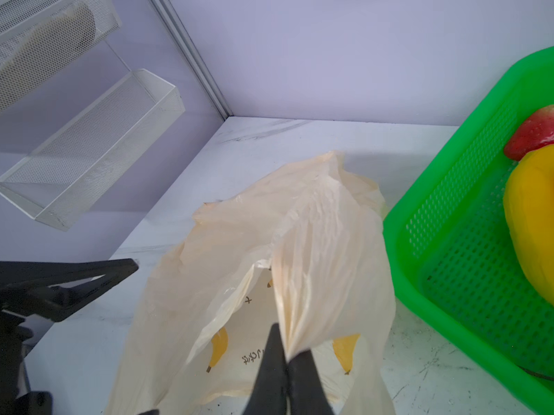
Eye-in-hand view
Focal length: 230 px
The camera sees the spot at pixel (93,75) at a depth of 494 millimetres.
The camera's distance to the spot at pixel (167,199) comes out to 607 millimetres.
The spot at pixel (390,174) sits 383 millimetres from the camera.
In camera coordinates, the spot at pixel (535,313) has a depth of 224 millimetres.
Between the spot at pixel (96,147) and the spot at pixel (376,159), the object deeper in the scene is the spot at pixel (96,147).
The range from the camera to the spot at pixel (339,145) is 470 millimetres.
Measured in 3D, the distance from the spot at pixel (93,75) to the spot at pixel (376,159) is 596 millimetres.
